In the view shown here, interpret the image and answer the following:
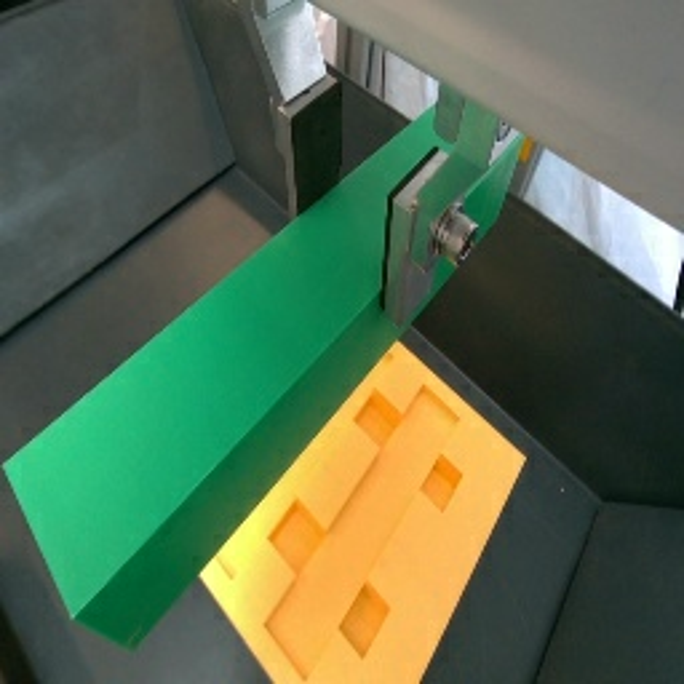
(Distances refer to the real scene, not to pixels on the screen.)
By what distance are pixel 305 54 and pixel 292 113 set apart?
0.047 ft

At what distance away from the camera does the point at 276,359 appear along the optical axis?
4.50 inches

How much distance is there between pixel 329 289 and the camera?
0.127 metres

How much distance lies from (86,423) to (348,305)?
73 mm

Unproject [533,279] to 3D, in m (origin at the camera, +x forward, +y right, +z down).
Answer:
(0.360, 0.172, -0.041)

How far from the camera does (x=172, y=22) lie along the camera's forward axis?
51.9cm

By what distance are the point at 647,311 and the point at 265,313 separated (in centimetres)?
31.7

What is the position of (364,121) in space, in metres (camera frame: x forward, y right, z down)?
(0.431, 0.031, -0.171)

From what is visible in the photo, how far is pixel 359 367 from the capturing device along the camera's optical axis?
14.4cm

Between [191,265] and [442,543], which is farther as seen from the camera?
[191,265]

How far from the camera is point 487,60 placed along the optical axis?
0.057m

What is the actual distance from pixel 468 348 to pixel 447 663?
221 mm

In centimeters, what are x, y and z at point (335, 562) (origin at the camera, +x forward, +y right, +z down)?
(31.9, 0.1, 12.7)

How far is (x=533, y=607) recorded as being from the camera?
354mm

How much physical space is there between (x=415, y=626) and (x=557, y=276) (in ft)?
0.776

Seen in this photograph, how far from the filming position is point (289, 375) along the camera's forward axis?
11.2 centimetres

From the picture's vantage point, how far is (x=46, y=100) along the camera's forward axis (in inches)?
17.65

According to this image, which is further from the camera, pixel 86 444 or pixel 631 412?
pixel 631 412

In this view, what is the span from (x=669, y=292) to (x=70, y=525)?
438 millimetres

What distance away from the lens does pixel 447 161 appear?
0.354ft

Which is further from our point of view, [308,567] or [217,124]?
[217,124]

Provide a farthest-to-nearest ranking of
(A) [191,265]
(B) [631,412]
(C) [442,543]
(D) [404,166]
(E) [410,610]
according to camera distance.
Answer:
(A) [191,265], (B) [631,412], (C) [442,543], (E) [410,610], (D) [404,166]

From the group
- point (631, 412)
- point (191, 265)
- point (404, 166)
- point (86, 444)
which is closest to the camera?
point (86, 444)
